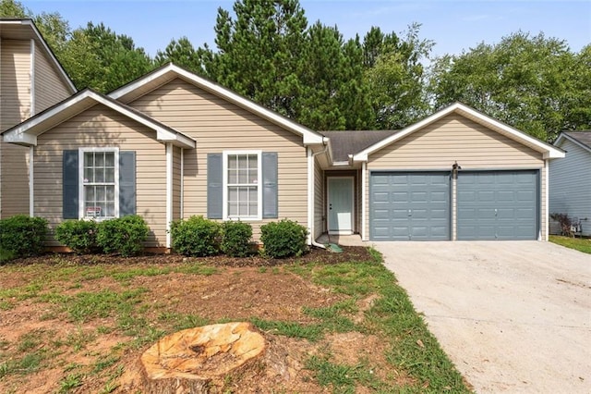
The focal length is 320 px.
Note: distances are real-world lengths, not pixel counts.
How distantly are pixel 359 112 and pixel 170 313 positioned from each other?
17771 mm

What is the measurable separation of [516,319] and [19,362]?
5440mm

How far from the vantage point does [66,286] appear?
17.3ft

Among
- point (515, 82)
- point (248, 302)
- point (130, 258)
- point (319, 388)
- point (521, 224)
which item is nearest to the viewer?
point (319, 388)

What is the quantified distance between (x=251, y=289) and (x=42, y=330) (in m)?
2.56

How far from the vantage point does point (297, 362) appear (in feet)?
9.36

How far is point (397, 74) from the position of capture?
914 inches

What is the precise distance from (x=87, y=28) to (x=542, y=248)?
34156mm

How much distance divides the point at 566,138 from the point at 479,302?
46.3 ft

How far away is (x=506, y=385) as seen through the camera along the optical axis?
270 centimetres

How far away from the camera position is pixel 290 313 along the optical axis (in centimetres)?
404

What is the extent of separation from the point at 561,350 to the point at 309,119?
16.6 metres

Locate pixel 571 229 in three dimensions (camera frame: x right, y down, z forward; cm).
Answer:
(1120, 133, 1316)

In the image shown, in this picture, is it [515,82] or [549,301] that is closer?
[549,301]

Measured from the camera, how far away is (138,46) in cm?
2938

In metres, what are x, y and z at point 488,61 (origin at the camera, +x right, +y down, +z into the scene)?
(15.25, -10.71, 25.64)

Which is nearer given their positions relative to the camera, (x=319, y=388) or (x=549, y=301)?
(x=319, y=388)

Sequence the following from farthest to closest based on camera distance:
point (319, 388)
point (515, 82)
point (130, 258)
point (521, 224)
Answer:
point (515, 82) → point (521, 224) → point (130, 258) → point (319, 388)

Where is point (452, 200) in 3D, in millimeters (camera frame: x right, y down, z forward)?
(4902, 101, 10141)

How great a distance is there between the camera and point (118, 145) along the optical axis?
7715 mm

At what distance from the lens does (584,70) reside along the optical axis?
23.5m

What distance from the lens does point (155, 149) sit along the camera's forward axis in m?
7.73

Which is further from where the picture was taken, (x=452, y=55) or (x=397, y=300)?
(x=452, y=55)
